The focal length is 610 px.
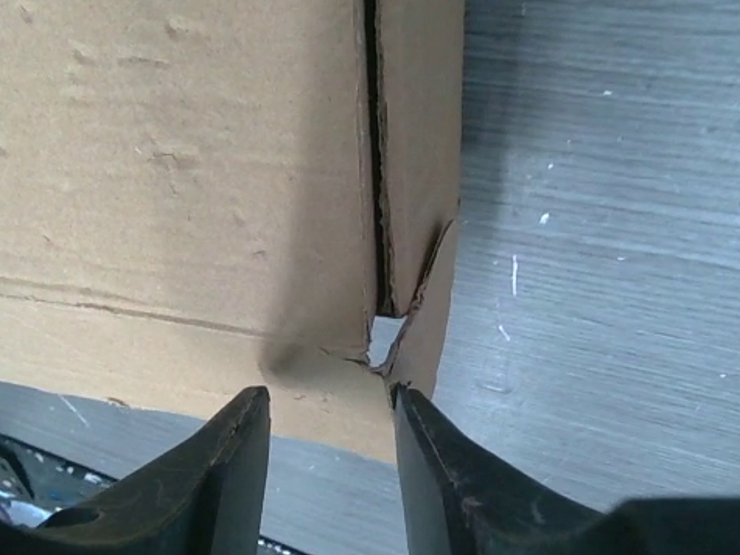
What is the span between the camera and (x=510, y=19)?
16.5 cm

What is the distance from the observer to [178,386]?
17.6cm

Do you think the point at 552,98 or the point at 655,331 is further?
the point at 655,331

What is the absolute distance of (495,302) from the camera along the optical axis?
0.222 metres

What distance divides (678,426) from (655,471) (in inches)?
1.13

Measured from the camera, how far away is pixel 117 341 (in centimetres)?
17.5

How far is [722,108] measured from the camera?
0.161 m

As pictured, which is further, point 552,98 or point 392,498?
point 392,498

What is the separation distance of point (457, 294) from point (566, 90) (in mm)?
82

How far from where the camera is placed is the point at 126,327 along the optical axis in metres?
0.170

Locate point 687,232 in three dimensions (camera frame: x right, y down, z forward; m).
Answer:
(0.092, -0.013, 0.182)

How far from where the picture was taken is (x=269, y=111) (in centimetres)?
12.4

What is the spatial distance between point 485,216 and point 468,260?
1.9cm

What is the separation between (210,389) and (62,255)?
55mm

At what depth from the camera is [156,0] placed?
118 millimetres

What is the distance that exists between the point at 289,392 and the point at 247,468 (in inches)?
1.97

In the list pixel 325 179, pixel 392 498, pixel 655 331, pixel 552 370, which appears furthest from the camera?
pixel 392 498

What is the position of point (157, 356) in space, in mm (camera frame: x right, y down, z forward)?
(-61, 23, 172)

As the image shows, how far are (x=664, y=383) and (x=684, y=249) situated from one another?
56mm

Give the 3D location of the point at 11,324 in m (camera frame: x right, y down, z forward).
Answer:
(-0.115, 0.015, 0.188)

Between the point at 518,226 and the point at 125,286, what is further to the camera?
the point at 518,226

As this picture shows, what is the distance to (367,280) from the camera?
0.130m

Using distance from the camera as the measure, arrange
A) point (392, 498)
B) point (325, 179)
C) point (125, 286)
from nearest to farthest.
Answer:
1. point (325, 179)
2. point (125, 286)
3. point (392, 498)
